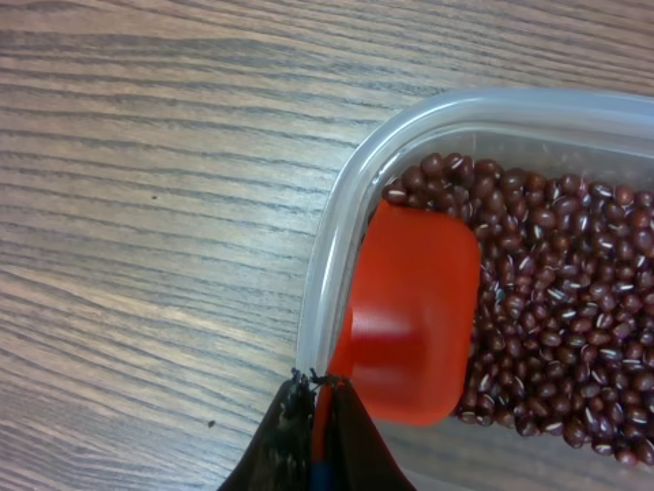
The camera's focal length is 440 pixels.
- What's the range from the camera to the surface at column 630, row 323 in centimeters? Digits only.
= 14.8
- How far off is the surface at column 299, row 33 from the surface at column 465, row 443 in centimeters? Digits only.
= 18.3
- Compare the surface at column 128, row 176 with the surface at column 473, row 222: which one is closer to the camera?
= surface at column 473, row 222
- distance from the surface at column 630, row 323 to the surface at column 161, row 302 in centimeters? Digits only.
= 18.0
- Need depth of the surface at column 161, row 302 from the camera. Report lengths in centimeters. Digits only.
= 19.3
